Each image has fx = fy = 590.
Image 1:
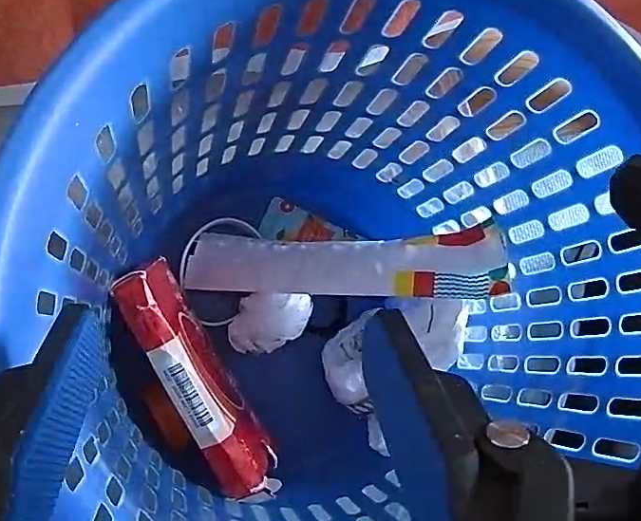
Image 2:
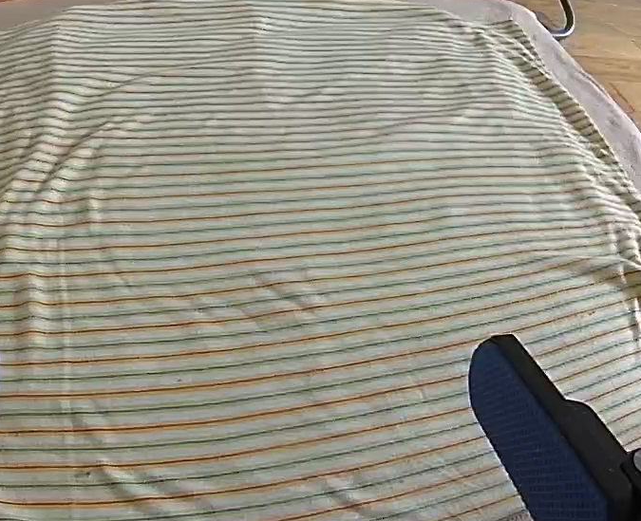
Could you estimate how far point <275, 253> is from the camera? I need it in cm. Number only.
33.0

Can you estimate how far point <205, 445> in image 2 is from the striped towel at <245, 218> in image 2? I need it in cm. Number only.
14.0

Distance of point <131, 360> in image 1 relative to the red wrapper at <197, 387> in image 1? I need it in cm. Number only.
4.1

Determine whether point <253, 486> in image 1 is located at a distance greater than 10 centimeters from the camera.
Yep.

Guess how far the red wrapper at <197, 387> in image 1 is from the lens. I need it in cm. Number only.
28.3

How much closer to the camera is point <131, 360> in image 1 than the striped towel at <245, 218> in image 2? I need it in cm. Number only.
4.8

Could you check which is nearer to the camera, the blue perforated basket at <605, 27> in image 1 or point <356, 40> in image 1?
blue perforated basket at <605, 27> in image 1

